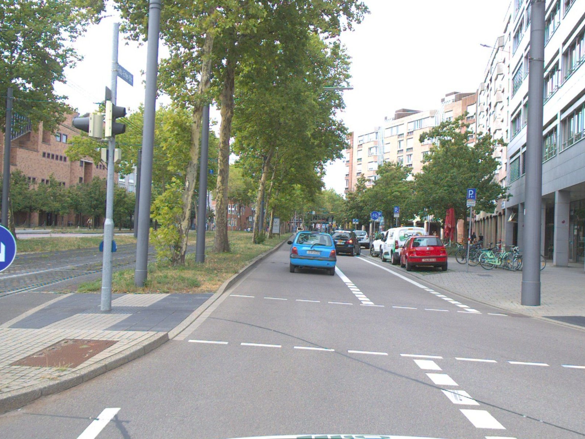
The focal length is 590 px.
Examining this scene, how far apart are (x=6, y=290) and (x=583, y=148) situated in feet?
73.9

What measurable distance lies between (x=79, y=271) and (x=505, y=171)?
41110mm

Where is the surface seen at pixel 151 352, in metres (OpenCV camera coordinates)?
(-1.64, 1.48, 6.96)

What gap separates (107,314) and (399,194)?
45.2 m

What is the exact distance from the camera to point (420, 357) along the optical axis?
24.8ft

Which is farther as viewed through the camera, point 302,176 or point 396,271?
point 302,176

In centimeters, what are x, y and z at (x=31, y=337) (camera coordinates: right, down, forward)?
(-326, 141, 751)

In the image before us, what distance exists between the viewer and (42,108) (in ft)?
106

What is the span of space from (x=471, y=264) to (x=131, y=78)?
68.4 ft

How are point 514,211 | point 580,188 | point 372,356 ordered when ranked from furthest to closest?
point 514,211
point 580,188
point 372,356

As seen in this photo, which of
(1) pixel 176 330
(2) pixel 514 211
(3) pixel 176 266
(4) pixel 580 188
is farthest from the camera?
(2) pixel 514 211

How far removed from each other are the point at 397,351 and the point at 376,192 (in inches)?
1863

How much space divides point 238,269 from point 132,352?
11.6 meters

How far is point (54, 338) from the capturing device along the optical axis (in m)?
7.41

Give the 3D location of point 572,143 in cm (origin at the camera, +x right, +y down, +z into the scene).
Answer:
(1357, -352, 2823)

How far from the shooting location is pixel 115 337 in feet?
24.6

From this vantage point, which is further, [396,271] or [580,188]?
[580,188]

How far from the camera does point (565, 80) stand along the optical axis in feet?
96.9

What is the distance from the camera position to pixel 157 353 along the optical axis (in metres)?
7.01

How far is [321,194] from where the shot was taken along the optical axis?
75.3m

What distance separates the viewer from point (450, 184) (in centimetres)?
3958

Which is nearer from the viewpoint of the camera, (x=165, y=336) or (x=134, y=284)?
(x=165, y=336)

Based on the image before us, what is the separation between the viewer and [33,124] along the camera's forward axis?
31.1 meters
